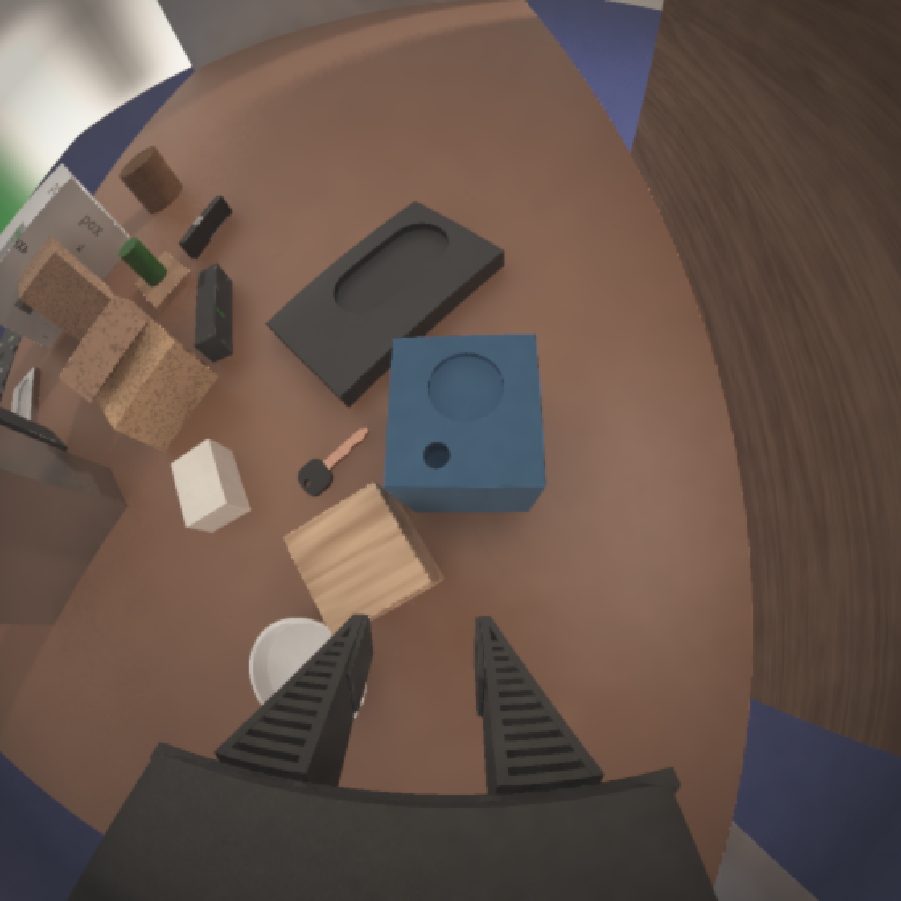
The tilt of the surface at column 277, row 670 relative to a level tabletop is 0°.
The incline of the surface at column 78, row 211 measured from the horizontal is 76°.
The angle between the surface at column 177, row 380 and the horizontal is 90°.
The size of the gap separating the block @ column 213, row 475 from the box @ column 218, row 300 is 69 mm.
